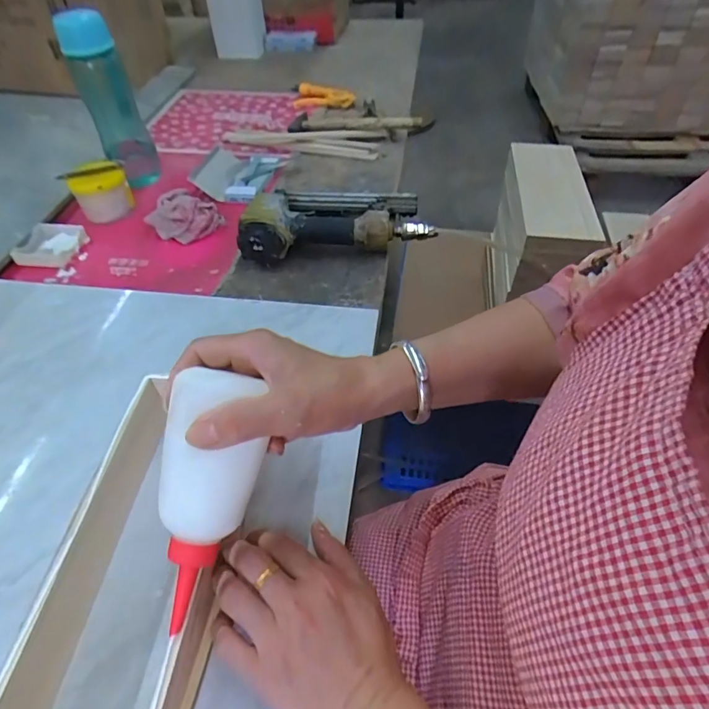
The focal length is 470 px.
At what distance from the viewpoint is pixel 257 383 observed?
289 millimetres

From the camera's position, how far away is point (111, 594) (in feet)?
1.180

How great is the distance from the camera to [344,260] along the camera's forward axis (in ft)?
2.083

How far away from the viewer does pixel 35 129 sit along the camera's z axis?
0.921 metres

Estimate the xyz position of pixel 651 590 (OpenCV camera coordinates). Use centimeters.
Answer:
(8.9, 7.1, 14.2)

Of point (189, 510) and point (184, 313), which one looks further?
point (184, 313)

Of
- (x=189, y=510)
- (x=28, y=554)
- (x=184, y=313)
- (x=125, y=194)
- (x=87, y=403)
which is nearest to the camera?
(x=189, y=510)

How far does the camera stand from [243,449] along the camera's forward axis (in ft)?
0.927

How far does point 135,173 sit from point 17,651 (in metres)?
0.721

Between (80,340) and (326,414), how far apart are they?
0.376 metres

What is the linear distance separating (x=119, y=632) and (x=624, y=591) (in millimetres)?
337

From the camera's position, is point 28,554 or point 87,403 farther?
point 87,403

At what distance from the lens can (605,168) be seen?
1901mm

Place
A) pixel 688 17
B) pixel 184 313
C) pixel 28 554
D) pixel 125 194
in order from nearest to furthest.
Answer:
pixel 28 554, pixel 184 313, pixel 125 194, pixel 688 17

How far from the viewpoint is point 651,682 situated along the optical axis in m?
0.136

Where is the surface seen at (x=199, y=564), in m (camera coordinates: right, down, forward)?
(-0.093, 0.125, 0.283)

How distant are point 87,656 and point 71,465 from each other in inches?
6.52

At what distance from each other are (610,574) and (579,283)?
0.232 meters

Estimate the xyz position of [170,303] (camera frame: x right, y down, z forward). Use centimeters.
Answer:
(-21.8, -6.1, 56.0)

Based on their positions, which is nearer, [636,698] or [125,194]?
[636,698]

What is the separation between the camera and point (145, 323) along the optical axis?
0.537 metres

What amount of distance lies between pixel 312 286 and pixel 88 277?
31.4cm

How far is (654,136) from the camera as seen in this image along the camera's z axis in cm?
204.3
